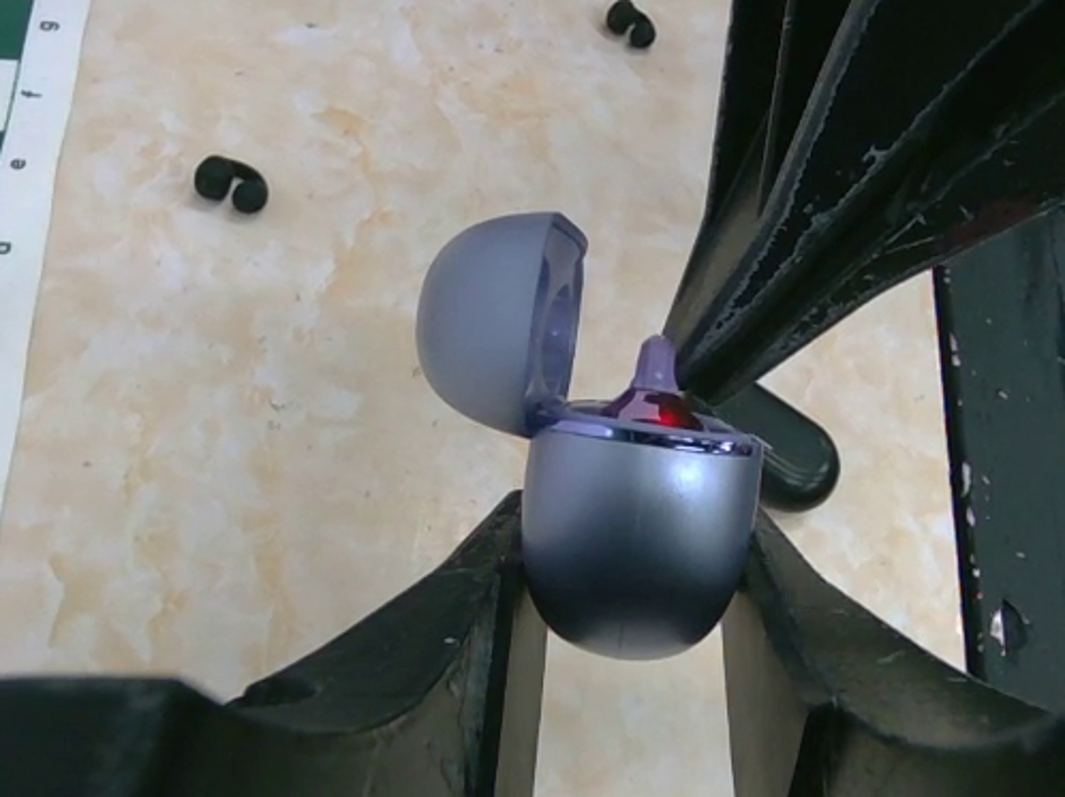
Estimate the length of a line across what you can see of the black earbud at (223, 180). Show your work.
True size ≈ 2.6 cm
Opposite edges: (198, 170), (266, 197)
Size in the image = √((266 - 198)² + (197 - 170)²) = 73 px
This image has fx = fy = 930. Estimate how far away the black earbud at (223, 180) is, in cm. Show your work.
Depth = focal length · true size / size in the image = 930 · 2.6 / 73 = 33.1 cm
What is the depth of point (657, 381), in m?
0.109
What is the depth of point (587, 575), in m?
0.099
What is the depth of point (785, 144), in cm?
13.2
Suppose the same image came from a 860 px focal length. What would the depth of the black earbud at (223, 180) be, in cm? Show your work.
Depth = focal length · true size / size in the image = 860 · 2.6 / 73 = 30.6 cm
